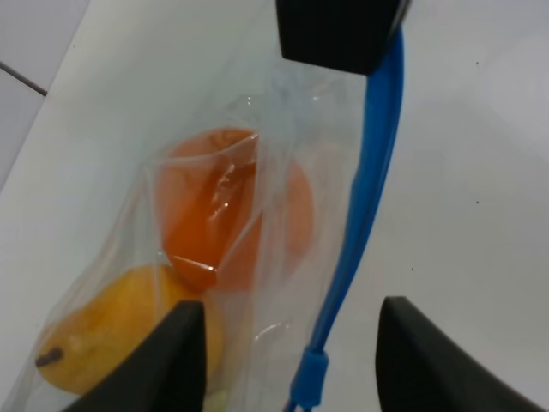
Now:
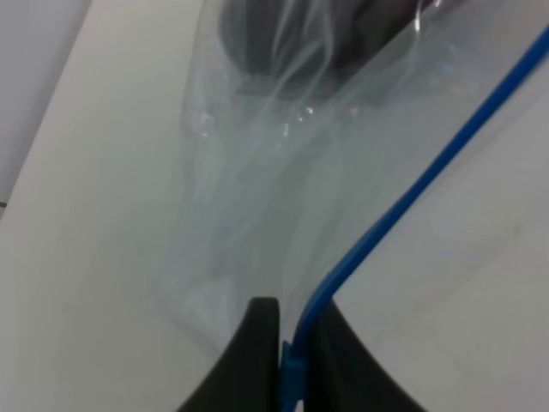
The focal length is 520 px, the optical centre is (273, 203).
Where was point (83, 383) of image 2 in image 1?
out of view
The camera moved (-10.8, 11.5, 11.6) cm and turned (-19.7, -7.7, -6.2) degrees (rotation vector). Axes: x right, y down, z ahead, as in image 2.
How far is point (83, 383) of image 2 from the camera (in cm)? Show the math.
In image 1: out of view, so can't triangulate
Depth by eye: about 28.5 cm
